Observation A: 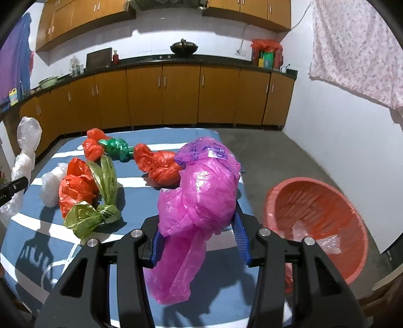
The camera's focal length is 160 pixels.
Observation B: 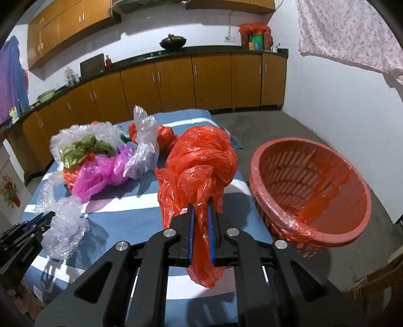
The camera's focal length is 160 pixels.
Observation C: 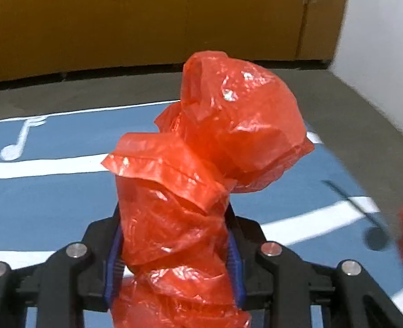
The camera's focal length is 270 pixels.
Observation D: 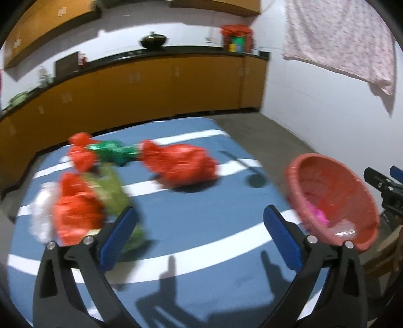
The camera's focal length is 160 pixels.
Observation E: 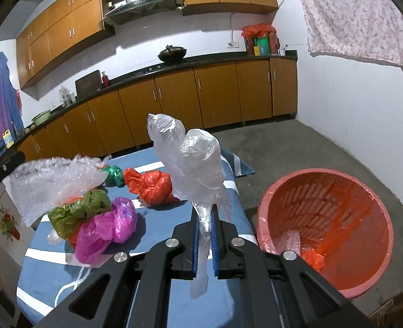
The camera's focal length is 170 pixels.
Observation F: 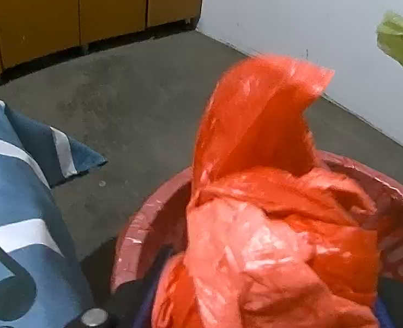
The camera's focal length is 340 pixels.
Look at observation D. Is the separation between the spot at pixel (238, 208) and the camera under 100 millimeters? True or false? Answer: false
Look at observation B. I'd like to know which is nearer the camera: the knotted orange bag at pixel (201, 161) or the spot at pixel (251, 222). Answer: the knotted orange bag at pixel (201, 161)
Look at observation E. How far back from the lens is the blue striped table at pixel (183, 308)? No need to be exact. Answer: 142 millimeters
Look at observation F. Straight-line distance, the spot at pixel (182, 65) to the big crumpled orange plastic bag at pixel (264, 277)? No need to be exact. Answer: 1575 millimeters
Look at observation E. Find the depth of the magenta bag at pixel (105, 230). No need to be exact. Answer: 211 millimeters
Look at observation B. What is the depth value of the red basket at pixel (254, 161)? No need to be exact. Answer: 269 millimeters
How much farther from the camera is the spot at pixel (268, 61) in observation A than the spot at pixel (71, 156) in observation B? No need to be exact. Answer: 1299 millimeters
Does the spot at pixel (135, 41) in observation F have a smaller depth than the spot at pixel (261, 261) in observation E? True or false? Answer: false
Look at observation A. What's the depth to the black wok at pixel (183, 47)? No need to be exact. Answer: 1298 millimeters
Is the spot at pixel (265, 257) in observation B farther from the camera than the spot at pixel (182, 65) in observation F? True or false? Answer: false
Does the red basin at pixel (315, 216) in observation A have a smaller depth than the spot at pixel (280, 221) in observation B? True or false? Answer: false
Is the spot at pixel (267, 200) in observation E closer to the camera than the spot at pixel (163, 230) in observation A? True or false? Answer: false
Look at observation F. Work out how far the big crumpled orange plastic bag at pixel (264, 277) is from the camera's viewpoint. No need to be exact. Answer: 71 millimeters
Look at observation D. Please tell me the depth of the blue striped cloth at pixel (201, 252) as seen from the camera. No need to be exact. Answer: 159 millimeters
